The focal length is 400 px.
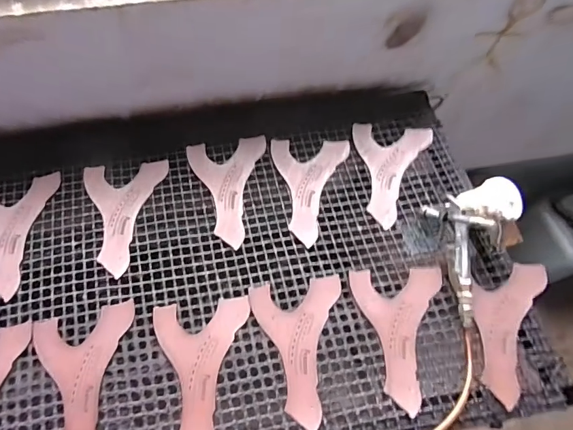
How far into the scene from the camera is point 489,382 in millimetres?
642

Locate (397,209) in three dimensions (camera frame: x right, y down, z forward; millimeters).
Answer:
(191, -10, 757)

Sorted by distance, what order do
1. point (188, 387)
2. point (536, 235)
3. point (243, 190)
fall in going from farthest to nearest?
point (536, 235), point (243, 190), point (188, 387)

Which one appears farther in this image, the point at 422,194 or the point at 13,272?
the point at 422,194

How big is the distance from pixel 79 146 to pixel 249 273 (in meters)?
0.406

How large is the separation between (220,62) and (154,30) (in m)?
0.150

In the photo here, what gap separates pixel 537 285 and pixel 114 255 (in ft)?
2.225

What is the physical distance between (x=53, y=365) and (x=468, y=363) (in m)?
0.619

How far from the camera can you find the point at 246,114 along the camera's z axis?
2.561 feet

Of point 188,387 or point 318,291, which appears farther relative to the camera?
point 318,291

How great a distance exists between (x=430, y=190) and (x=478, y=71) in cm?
31.6

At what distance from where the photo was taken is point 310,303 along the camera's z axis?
0.652 m

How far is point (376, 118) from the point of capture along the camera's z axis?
2.752ft

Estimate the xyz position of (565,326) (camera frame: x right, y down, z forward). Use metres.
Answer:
(1.061, 0.439, 1.740)

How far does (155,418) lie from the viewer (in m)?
0.537

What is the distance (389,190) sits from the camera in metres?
0.771

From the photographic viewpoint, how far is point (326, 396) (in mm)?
595

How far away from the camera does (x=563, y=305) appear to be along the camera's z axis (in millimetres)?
1748

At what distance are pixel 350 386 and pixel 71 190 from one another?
0.568 meters

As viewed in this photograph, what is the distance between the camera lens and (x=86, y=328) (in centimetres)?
56.3

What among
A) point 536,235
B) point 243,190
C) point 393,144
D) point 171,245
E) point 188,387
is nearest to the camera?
point 188,387

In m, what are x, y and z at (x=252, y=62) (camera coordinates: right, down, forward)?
(-0.070, -0.286, 0.754)

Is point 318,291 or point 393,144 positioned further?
point 393,144
